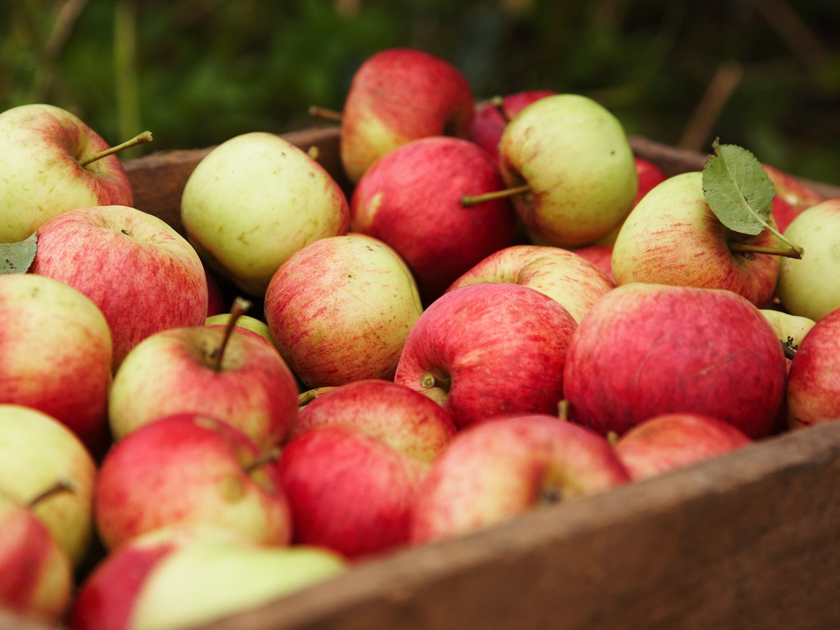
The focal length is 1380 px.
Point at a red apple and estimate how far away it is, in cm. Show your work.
Location: (511, 473)
Edge pixels: (416, 506), (608, 444)
Apparent span = √((608 - 416)² + (506 - 444)²) = 202 px
Physical span ≈ 5.7 cm
Distance from the camera = focal length · physical span / apparent span = 1380 · 5.7 / 202 = 38.9 cm
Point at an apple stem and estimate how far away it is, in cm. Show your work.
Location: (493, 195)
Edge pixels: (461, 202), (529, 187)
Apparent span = √((529 - 461)² + (202 - 187)²) = 70 px
Physical span ≈ 2.9 cm
Distance from the camera = focal length · physical span / apparent span = 1380 · 2.9 / 70 = 57.2 cm
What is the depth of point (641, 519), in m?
0.363
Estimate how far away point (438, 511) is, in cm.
38.4
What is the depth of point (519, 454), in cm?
38.9
